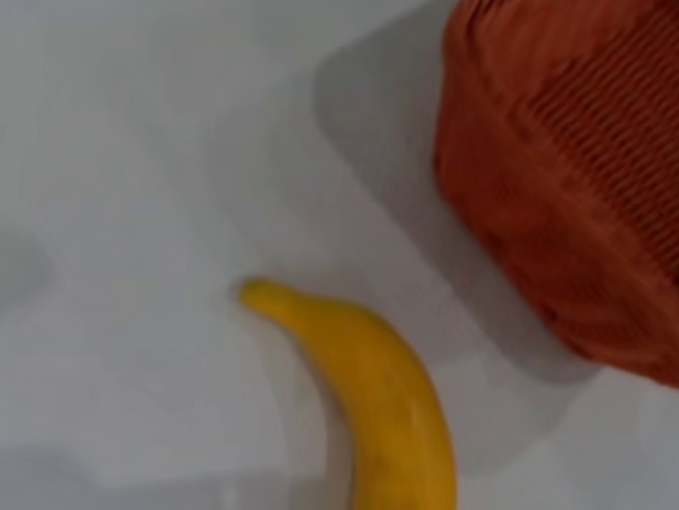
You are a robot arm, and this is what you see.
Estimate the true distance between the spot at pixel x=323, y=108 and the banana at x=377, y=422. Write can't see it for anything that's not in the picture. 153 millimeters
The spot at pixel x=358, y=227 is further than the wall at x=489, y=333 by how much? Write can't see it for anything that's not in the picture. can't see it
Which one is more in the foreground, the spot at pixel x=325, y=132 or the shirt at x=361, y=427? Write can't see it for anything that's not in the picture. can't see it
please estimate depth for the spot at pixel x=23, y=92 312 millimeters
Looking at this photo, what's the depth of the orange basket at x=596, y=173? Write can't see it for anything that's not in the picture. 390 millimeters
